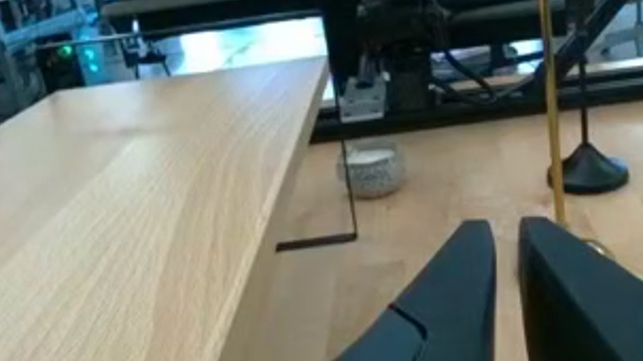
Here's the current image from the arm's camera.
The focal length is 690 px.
which is nearer, the surface at [346, 217] or the surface at [22, 32] the surface at [346, 217]
Is the surface at [433, 213] less than 20 centimetres away from where the picture was taken? no
Is the surface at [508, 298] nearer the camera than the surface at [162, 3] is? yes
Let me know the depth of the surface at [578, 187]. Give it in cm. approximately 54.3 centimetres
